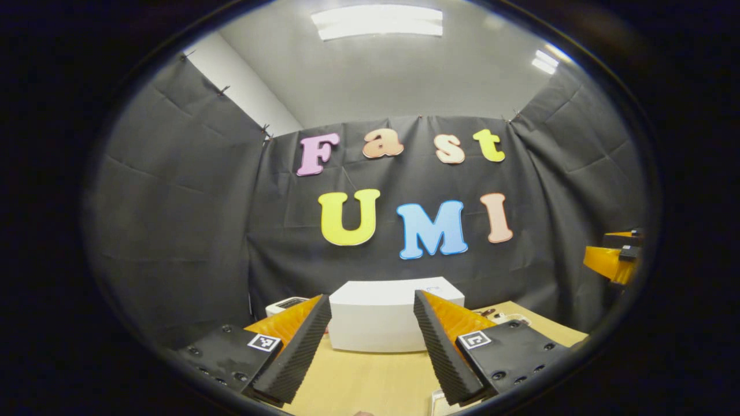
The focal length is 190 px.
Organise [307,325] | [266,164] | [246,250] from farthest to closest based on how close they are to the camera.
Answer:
[266,164], [246,250], [307,325]

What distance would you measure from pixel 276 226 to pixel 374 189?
643 millimetres

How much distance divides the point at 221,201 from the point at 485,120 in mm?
2003

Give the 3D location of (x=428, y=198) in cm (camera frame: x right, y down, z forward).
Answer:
(32.4, -8.4, 97.9)

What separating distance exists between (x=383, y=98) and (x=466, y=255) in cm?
240.2

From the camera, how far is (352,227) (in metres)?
0.974

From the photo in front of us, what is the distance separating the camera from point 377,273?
895mm

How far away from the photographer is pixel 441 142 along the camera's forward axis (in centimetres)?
107.6

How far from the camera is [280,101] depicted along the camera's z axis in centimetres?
205.3

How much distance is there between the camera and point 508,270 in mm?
768

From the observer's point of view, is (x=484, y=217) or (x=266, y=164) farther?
(x=266, y=164)

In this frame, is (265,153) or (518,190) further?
(265,153)

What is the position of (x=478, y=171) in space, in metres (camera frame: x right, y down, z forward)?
(0.693, -0.288, 1.003)

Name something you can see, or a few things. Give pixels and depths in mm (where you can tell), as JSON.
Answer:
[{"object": "wooden table", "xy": [358, 381]}, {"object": "white microwave", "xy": [378, 323], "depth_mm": 469}]

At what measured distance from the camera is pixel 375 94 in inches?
80.08

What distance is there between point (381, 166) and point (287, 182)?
0.625m

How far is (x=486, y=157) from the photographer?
1.026 m

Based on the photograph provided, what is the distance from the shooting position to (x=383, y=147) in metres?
1.105
